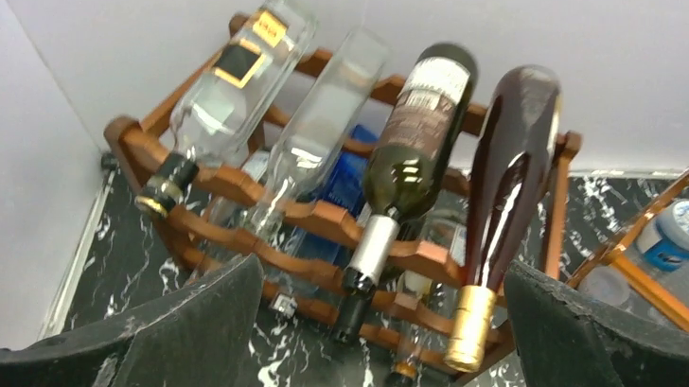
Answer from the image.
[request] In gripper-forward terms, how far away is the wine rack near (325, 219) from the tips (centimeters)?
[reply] ~14.5 cm
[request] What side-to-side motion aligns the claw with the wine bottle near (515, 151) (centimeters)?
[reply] 12.3 cm to the right
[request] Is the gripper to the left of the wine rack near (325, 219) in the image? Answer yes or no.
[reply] No
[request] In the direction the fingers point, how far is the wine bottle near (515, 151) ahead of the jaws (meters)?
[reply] ~0.210 m
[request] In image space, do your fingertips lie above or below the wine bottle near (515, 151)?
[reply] Below
